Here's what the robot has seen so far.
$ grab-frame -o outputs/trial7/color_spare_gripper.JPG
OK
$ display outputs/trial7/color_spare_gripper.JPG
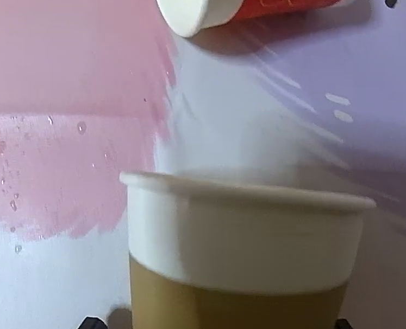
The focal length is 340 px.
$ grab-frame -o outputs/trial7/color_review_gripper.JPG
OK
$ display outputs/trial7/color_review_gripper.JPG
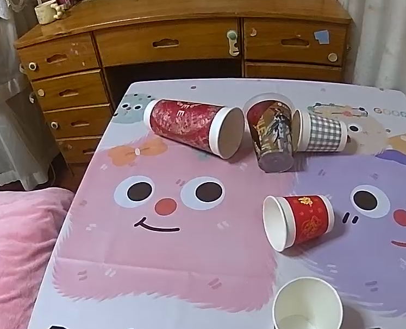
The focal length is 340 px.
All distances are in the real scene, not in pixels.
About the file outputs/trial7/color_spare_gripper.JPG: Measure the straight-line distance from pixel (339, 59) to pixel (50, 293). 17.3 cm
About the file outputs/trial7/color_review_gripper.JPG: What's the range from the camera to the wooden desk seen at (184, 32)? 117.0 cm
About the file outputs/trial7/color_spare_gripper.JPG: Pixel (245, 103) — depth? 14.5 cm
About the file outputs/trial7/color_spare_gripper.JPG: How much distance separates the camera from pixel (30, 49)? 13.9 cm
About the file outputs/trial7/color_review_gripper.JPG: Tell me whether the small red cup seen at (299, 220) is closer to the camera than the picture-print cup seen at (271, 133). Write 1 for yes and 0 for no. 1
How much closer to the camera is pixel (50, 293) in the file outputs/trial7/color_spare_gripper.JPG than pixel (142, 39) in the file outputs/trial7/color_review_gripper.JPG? 107.8 cm
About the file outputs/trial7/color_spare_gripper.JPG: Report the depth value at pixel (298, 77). 15.1 cm
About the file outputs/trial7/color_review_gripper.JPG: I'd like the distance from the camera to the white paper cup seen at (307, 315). 35.8 cm
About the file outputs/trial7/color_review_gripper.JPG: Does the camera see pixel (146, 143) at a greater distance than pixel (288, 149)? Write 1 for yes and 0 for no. 1
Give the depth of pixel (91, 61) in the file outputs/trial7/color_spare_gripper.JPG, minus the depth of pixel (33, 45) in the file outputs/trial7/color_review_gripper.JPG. -108.7 cm
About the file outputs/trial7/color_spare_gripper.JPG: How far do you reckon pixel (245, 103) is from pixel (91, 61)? 7.1 cm
